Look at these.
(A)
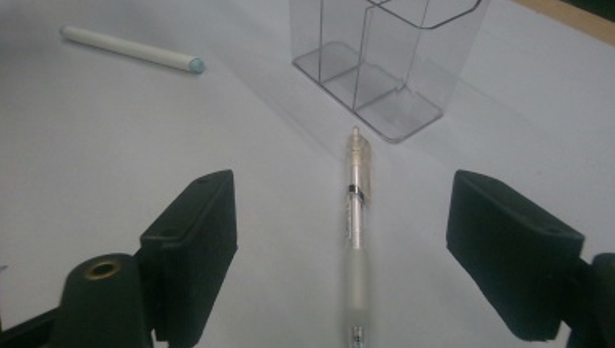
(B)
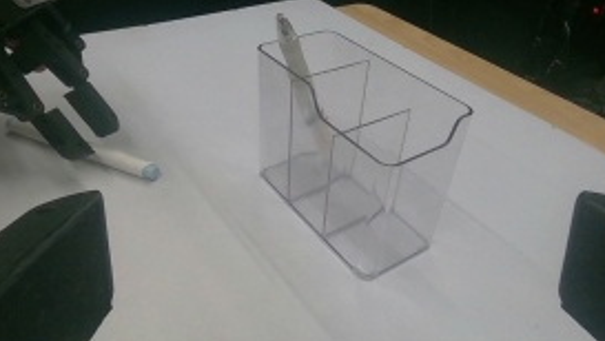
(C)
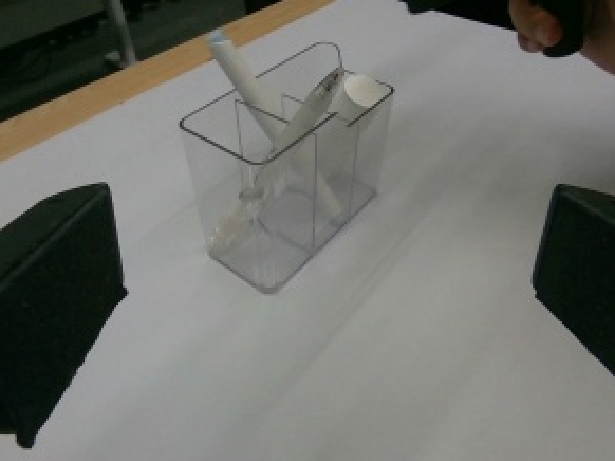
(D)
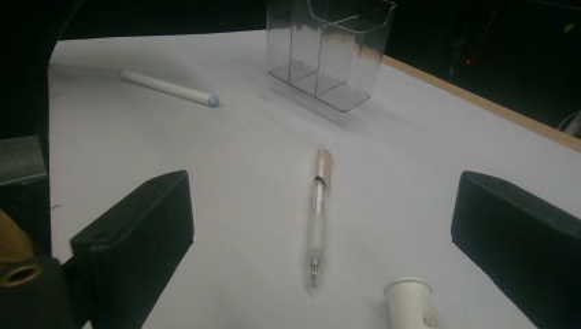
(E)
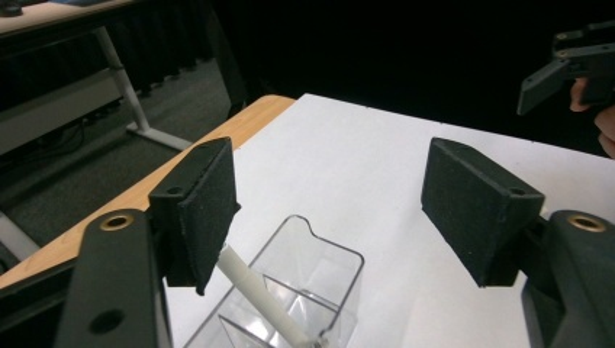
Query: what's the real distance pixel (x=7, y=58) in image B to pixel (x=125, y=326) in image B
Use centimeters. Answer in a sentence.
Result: I'd say 18.7 cm.
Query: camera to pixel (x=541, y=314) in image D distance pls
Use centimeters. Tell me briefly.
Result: About 6.7 cm from the camera.
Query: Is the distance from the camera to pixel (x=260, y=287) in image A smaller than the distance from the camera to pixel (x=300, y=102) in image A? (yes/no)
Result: Yes
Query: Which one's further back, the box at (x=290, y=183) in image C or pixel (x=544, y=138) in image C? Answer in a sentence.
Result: Pixel (x=544, y=138) in image C is deeper.
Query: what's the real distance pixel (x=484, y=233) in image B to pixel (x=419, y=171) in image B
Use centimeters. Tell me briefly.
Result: About 10.8 cm, straight-line.
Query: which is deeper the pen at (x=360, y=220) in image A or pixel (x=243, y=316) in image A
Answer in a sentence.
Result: The pen at (x=360, y=220) in image A, it's more distant.
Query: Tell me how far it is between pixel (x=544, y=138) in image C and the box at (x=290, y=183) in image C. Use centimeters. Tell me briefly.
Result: Estimated: 27.2 cm.
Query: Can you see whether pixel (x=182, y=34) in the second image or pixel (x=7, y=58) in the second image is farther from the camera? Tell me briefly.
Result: Pixel (x=182, y=34) in the second image, by depth.
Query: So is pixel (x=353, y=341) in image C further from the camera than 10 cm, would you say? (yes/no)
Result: Yes
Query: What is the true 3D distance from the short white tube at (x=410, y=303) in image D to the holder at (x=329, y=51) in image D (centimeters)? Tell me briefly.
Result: Estimated: 25.1 cm.
